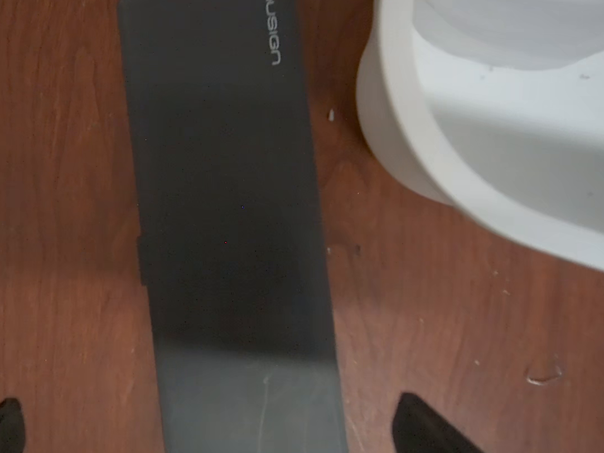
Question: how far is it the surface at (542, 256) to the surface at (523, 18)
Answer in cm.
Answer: approximately 9.7 cm

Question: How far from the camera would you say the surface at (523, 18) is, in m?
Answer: approximately 0.133 m

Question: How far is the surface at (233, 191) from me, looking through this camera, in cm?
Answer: approximately 15.8 cm

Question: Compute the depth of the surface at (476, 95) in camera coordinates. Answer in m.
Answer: approximately 0.172 m

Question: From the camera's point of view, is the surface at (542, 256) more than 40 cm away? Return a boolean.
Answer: false

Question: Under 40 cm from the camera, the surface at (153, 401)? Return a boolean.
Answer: true

